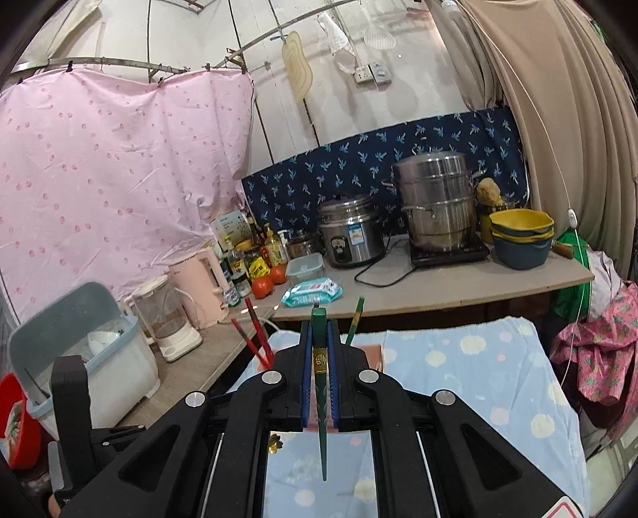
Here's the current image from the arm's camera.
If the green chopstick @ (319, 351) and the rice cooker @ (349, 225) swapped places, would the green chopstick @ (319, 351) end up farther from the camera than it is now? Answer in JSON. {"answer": "yes"}
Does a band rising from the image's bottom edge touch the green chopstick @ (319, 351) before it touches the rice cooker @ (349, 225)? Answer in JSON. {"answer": "yes"}
